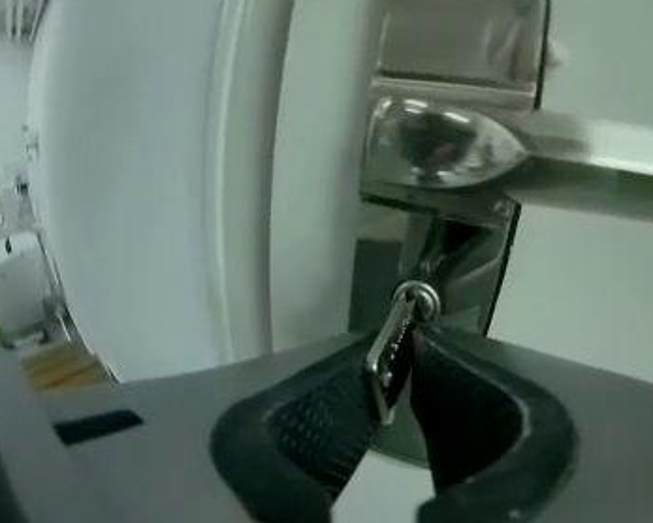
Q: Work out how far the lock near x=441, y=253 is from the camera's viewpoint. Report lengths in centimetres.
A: 11.9
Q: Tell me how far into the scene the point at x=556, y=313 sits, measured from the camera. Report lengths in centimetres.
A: 10.7
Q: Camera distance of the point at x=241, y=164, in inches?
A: 9.0
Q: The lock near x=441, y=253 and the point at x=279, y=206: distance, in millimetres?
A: 100
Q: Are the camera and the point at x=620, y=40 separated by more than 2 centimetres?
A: Yes
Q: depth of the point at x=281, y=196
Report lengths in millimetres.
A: 169
